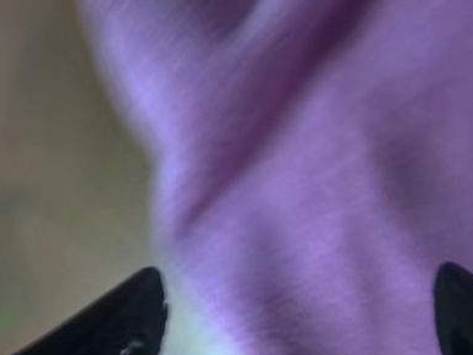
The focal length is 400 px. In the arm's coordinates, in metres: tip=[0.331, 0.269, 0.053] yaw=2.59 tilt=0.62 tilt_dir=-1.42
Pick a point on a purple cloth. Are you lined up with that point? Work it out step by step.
Purple cloth: at (400, 93)
Where the gripper would land if lowered vertically: (361, 247)
Offset right in the image ~ 0.015 m
Offset up in the image ~ 0.058 m
Image right, in the arm's axes = (cos(yaw), sin(yaw)) = (cos(2.59), sin(2.59)) = (-0.852, 0.524)
Image up, in the arm's axes = (-sin(yaw), cos(yaw)) = (-0.524, -0.852)
Move = offset right * image right + offset up * image up = 0.015 * (-0.852, 0.524) + 0.058 * (-0.524, -0.852) = (-0.043, -0.042) m
New position = tip + move = (0.331, 0.269) + (-0.043, -0.042) = (0.288, 0.227) m
Length of the move = sqrt((-0.043)**2 + (-0.042)**2) = 0.060 m
Lined up (within 0.02 m)? 0.060 >= 0.02, so no
